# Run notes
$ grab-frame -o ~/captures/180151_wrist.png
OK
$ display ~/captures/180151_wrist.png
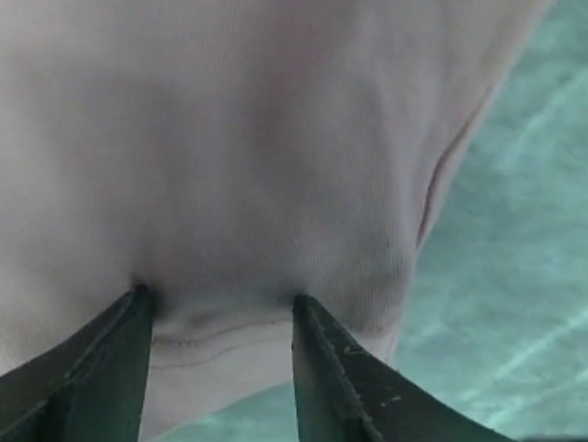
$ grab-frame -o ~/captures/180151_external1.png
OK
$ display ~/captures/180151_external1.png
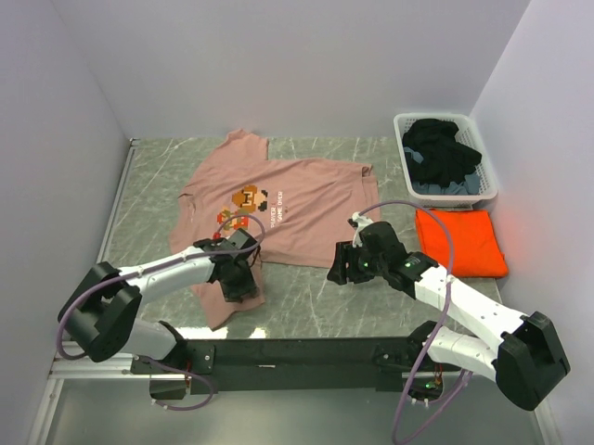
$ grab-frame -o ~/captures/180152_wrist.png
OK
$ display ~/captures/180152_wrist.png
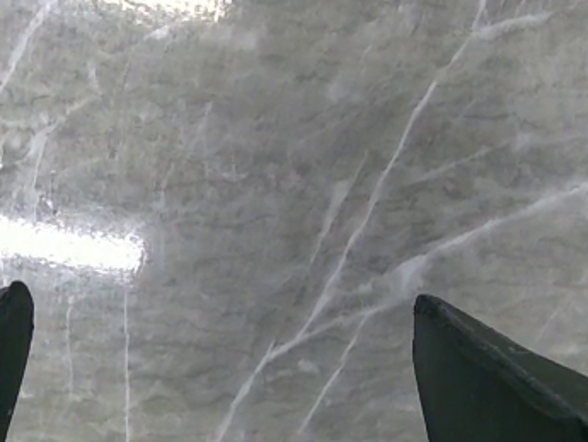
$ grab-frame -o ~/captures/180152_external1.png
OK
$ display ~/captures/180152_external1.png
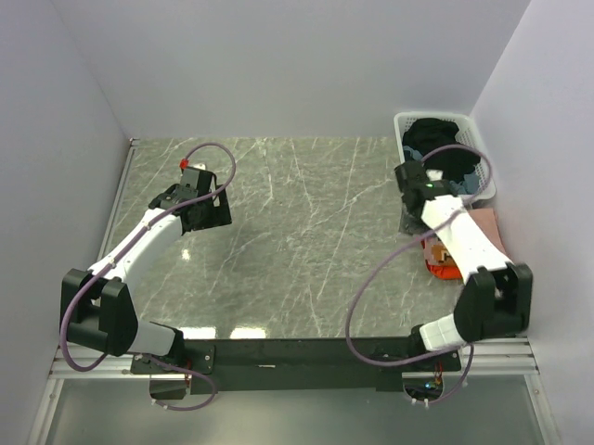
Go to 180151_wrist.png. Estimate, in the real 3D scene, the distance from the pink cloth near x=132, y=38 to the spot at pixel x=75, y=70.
About 0.4 inches.
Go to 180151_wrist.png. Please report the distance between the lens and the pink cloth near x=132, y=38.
About 4.3 inches.
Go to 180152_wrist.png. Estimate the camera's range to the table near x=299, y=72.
About 9.7 inches.
